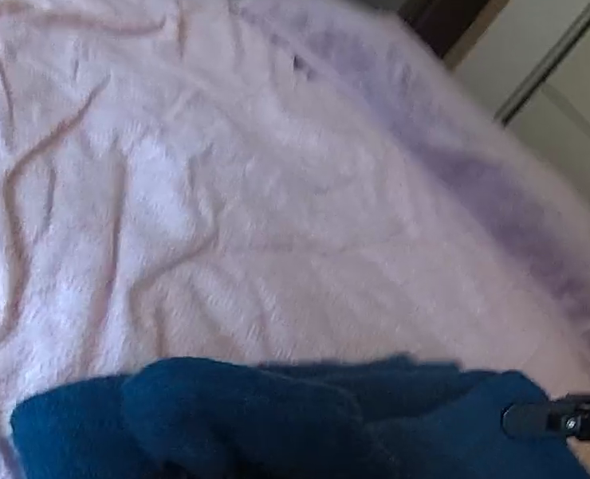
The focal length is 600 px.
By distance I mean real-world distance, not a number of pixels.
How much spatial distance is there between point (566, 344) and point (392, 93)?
387 millimetres

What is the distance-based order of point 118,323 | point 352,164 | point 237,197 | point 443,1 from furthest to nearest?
1. point 443,1
2. point 352,164
3. point 237,197
4. point 118,323

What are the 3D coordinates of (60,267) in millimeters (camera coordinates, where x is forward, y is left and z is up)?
(265, 110, -11)

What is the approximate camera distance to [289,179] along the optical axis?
1.663 feet

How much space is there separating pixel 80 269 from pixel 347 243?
0.897 ft

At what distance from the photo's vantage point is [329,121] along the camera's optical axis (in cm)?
66.6

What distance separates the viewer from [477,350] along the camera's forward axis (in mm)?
492

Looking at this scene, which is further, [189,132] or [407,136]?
[407,136]

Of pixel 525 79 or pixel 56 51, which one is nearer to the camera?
pixel 56 51

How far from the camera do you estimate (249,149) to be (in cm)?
48.4

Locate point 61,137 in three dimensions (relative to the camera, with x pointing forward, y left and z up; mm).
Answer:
(335, 137, 65)

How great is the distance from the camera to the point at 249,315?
0.341 meters

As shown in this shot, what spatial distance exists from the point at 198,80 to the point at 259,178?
0.158 meters

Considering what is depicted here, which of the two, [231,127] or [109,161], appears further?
[231,127]

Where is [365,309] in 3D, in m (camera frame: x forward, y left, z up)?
(0.438, -0.053, -0.051)

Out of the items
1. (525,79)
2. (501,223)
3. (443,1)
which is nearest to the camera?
(501,223)

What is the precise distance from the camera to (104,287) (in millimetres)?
276

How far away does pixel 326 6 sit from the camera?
819mm

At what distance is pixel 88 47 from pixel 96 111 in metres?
0.099

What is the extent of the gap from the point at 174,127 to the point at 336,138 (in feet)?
0.822

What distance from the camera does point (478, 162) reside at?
2.487 ft

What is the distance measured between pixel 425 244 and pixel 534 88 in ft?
5.886

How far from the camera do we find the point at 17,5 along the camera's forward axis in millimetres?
422
